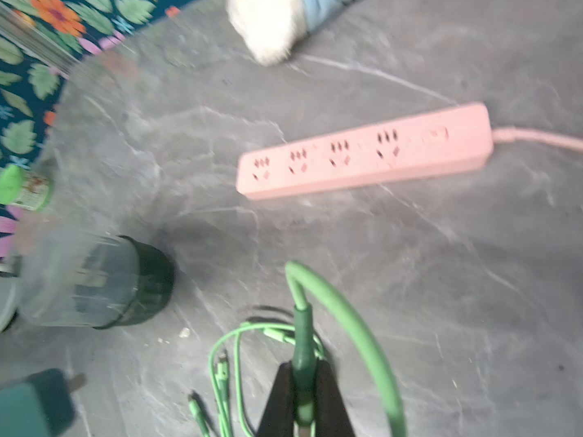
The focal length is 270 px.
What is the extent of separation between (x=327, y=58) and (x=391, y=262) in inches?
8.78

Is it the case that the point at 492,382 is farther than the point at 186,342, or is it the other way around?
the point at 186,342

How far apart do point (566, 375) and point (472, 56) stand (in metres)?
0.235

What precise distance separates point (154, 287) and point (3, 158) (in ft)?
1.894

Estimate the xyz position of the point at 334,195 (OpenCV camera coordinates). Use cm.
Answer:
(4.2, -2.1, 26.1)

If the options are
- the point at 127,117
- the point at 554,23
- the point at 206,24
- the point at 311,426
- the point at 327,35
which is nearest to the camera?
the point at 311,426

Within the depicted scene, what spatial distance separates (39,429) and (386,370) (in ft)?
0.401

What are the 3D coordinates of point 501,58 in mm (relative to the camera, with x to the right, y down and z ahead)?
(176, -125, 228)

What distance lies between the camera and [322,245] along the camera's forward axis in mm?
254

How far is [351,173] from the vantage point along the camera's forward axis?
230 millimetres

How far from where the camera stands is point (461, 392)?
0.596 ft

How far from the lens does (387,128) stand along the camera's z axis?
0.725 feet

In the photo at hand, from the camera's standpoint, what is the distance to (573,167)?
187mm

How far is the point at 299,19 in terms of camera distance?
28.1 centimetres

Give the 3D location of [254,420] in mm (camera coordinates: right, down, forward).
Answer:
(-32, 164, 238)

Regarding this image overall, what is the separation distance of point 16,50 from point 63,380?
80.8 centimetres

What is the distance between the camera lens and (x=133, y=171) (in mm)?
416

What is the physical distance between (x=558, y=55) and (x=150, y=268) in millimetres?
403

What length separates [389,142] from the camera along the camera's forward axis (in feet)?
0.716

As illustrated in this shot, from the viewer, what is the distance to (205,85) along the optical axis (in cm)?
39.5

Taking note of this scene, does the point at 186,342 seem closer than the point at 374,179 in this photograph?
No

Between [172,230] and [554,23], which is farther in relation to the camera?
[172,230]

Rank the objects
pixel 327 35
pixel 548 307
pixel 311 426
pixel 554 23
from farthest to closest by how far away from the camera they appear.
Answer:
pixel 327 35 > pixel 554 23 > pixel 548 307 > pixel 311 426
